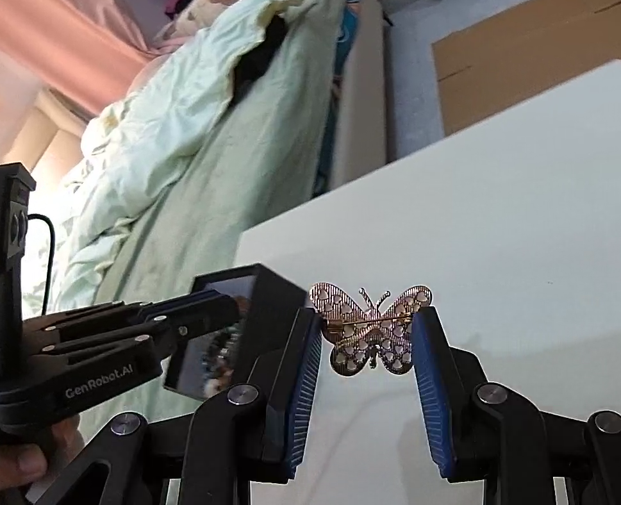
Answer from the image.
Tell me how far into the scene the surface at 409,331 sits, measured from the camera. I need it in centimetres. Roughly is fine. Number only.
13

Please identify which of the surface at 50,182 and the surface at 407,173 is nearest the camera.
surface at 407,173

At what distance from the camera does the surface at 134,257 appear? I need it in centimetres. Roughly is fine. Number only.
76

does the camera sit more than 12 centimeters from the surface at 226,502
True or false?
False

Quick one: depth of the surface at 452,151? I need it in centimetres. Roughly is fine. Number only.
30

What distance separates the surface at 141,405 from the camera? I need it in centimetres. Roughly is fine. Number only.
47

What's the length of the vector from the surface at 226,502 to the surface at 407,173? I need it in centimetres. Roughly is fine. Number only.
31

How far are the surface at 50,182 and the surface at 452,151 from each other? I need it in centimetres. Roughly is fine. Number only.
248

